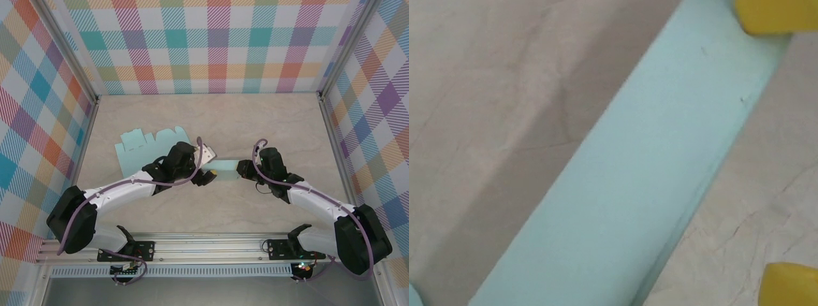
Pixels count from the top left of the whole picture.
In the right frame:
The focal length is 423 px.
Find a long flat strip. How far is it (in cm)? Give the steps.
Location: (636, 191)
Opposite edges: (575, 153), (683, 229)
Size in pixels = √((683 − 575)² + (229 − 153)²) = 132 px
Actual size ≈ 4.1 cm
Distance from the camera = focal length × actual size / size in pixels = 423 × 4.1 / 132 = 13.1 cm
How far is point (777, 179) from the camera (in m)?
0.230
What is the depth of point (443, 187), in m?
0.258
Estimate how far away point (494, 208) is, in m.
0.247
